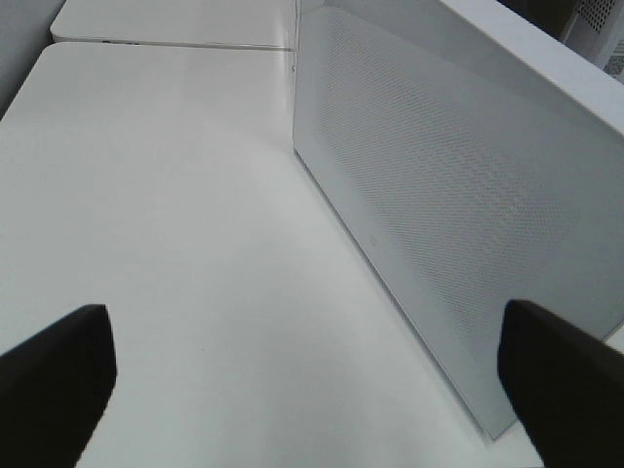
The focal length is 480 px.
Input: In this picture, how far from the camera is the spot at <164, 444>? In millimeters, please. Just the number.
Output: 287
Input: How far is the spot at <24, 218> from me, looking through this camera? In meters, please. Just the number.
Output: 0.397
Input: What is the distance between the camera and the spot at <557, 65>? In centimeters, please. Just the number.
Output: 18.7
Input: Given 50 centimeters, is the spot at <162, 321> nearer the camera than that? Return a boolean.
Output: true
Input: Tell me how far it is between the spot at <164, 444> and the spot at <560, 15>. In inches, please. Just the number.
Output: 17.1
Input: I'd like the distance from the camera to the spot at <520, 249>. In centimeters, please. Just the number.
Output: 22.3
